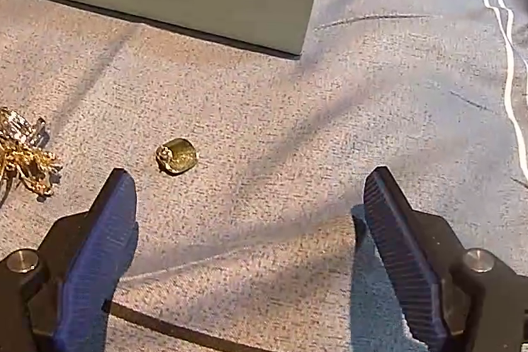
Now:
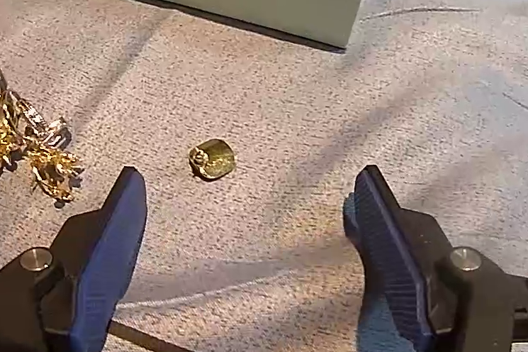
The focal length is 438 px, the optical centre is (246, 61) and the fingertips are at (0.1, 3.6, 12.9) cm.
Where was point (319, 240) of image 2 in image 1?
[273, 224]
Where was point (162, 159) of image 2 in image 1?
[132, 156]
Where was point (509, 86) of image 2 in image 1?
[458, 85]
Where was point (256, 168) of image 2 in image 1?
[216, 163]
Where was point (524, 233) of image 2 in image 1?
[469, 217]
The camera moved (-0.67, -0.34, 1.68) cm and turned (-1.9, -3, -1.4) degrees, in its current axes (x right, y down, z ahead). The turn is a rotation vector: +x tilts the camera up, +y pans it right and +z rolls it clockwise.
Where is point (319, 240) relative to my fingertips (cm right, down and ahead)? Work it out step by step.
Match in image 1: (273, 224)
Lens distortion: too large to triangulate
Depth ≈ 11.7 cm
Right of the camera ≈ 2.1 cm
Down from the camera ≈ 5.1 cm
From the fingertips = (right, down, depth) - fingertips = (2.1, 5.1, 11.7) - (0.1, 3.6, 12.9) = (2.0, 1.5, -1.2) cm
Would closing now pinch that exact spot? maybe
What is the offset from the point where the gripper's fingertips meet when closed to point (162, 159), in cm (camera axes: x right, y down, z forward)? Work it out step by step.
Match in image 1: (132, 156)
Lens distortion: too large to triangulate
Depth ≈ 13.9 cm
Right of the camera ≈ -2.8 cm
Down from the camera ≈ 3.2 cm
From the fingertips = (right, down, depth) - fingertips = (-2.8, 3.2, 13.9) - (0.1, 3.6, 12.9) = (-2.9, -0.4, 1.0) cm
Would closing now pinch that exact spot? maybe
